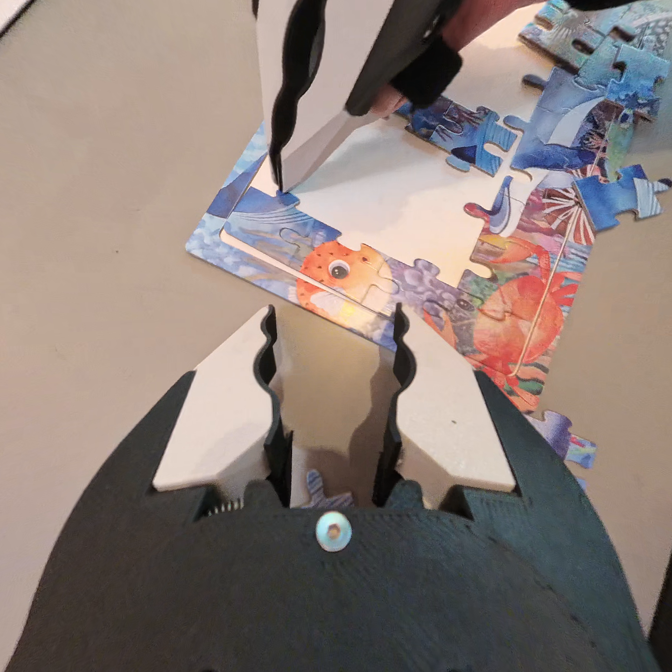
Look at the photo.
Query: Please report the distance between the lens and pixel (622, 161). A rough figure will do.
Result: 0.18m
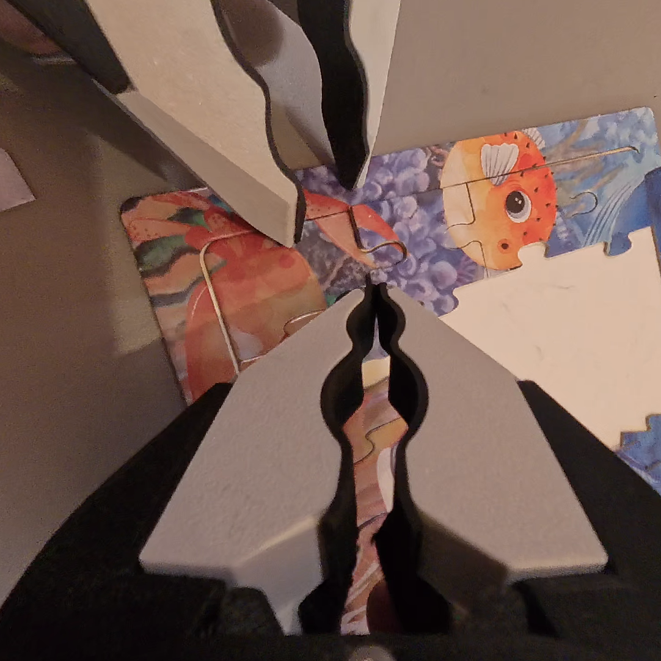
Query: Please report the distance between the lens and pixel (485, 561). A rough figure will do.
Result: 0.06m
